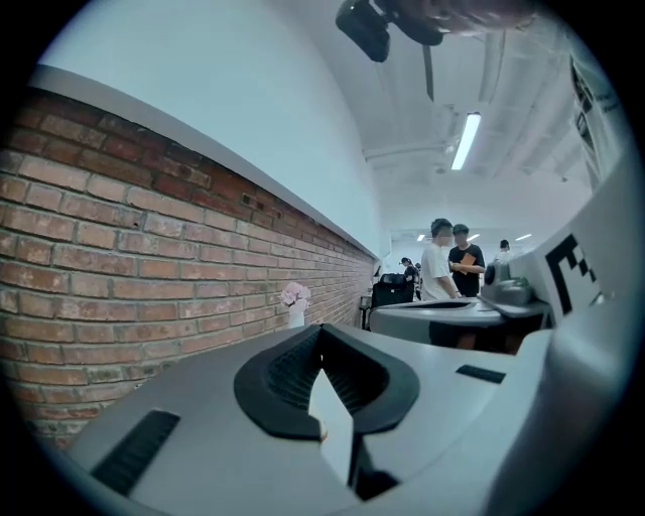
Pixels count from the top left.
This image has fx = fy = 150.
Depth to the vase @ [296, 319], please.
0.609 m

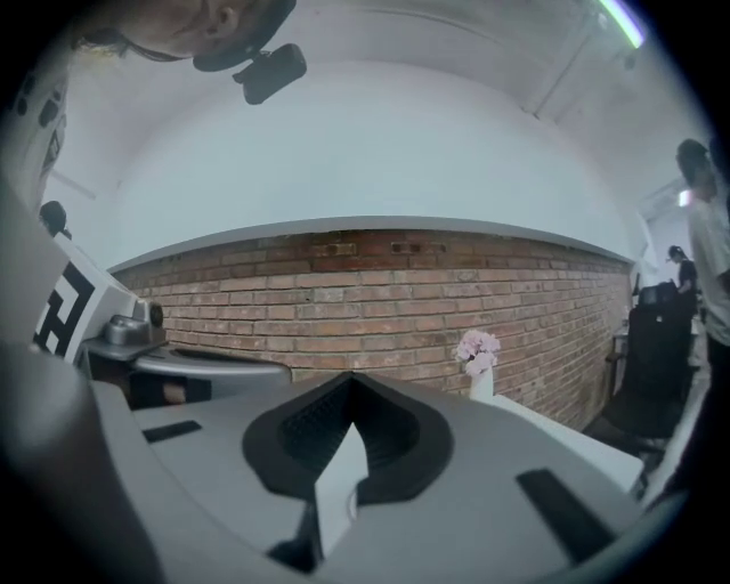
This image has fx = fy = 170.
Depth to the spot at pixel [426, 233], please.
0.633 m

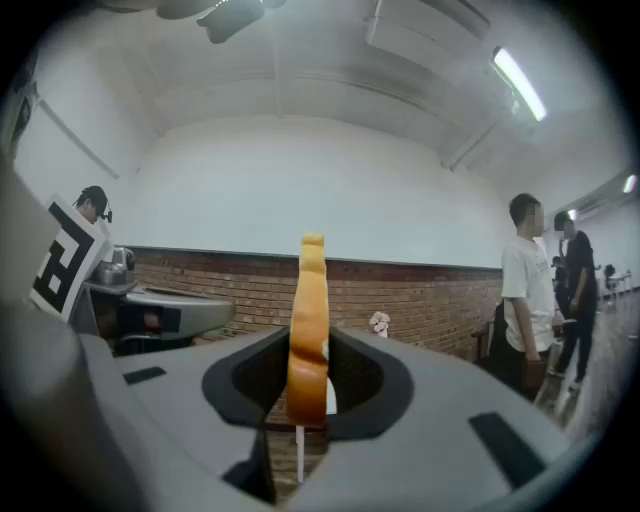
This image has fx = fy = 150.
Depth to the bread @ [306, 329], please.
0.089 m

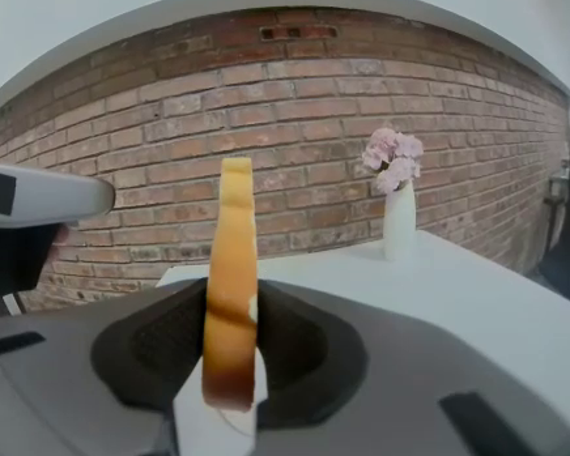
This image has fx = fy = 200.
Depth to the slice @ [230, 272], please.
0.099 m

